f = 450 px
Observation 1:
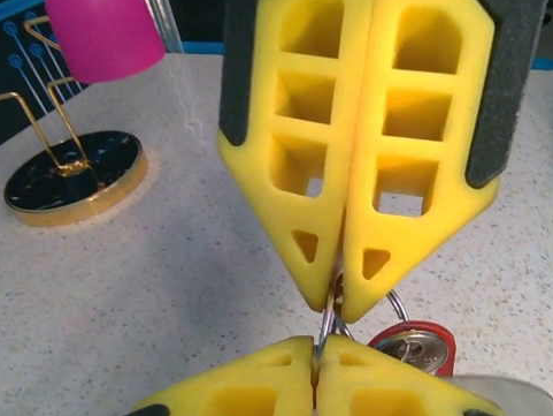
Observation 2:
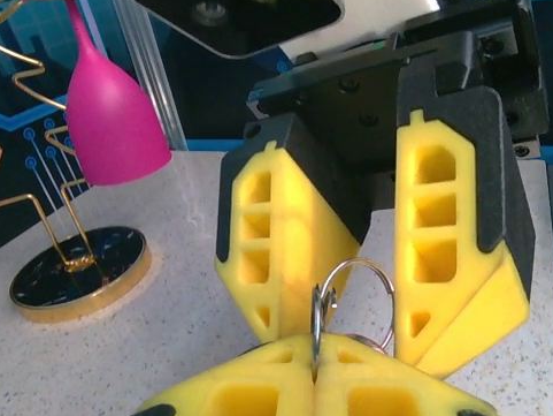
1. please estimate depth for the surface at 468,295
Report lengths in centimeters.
9.4 centimeters
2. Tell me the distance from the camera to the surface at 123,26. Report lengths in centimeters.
81.1 centimeters
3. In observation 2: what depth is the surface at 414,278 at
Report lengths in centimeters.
10.2 centimeters
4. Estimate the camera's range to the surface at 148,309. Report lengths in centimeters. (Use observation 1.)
37.4 centimeters
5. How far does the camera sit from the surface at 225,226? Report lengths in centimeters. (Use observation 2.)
13.9 centimeters
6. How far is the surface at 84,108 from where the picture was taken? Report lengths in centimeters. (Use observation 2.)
39.1 centimeters
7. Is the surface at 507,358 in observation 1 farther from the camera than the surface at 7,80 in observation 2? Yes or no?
No
